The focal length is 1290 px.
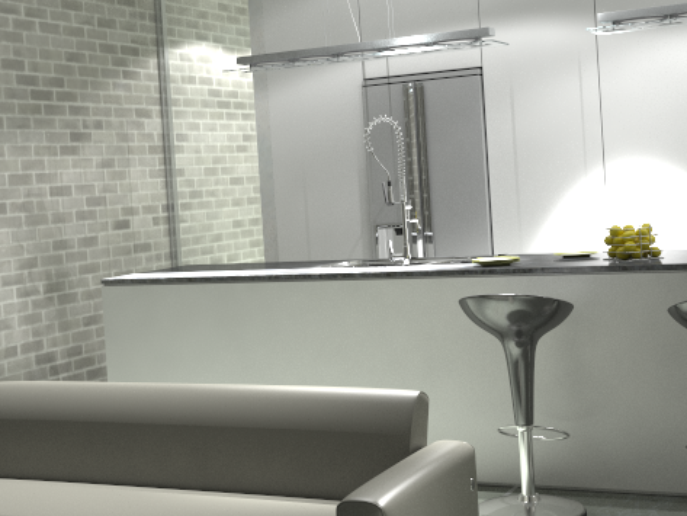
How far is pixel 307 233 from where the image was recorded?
8261 mm

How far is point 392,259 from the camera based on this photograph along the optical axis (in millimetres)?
6344

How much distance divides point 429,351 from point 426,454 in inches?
74.5

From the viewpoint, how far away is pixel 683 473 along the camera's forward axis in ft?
18.3

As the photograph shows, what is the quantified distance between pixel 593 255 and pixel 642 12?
1.16m

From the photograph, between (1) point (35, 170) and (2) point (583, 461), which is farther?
(1) point (35, 170)

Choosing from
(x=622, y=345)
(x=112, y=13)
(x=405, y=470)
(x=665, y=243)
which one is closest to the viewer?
(x=405, y=470)

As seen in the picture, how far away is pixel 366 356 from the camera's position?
20.0 feet

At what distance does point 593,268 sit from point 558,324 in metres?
0.46

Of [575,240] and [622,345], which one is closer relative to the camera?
[622,345]

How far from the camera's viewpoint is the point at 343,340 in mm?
6136

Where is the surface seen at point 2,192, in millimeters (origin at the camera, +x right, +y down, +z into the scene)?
(-2062, -394, 7635)

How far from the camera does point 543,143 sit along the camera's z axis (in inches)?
300

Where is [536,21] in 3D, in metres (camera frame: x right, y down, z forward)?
(1.11, -1.38, 7.58)

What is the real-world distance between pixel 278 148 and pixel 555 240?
187 centimetres

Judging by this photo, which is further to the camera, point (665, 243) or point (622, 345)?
point (665, 243)

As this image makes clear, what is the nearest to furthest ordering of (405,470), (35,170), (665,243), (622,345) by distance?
(405,470), (622,345), (665,243), (35,170)

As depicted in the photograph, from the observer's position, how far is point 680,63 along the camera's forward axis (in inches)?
287

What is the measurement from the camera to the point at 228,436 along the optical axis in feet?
14.6

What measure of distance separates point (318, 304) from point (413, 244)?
1854 mm

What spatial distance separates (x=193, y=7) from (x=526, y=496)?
16.6 ft

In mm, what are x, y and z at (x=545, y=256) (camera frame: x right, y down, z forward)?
(975, -10, 6403)

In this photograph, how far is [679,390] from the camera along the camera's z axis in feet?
18.2
